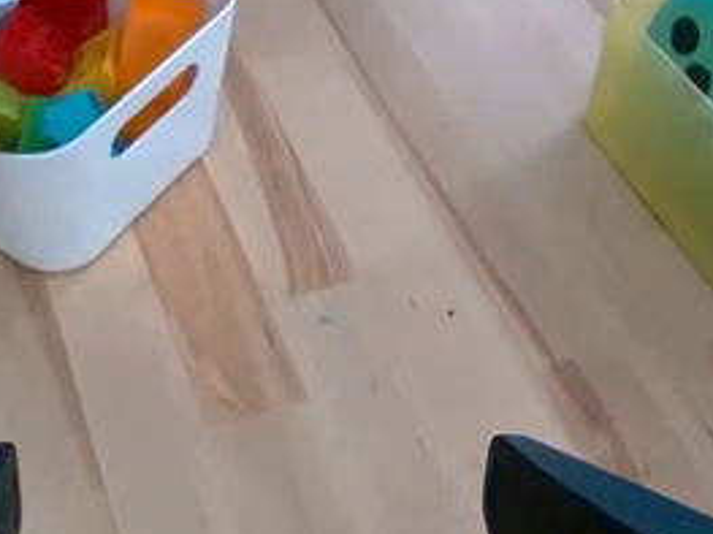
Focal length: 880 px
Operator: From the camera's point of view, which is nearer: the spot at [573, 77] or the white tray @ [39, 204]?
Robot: The white tray @ [39, 204]
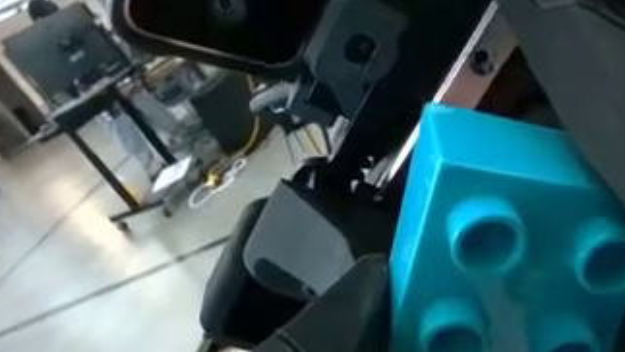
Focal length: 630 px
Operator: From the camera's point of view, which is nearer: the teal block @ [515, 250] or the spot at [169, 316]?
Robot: The teal block @ [515, 250]
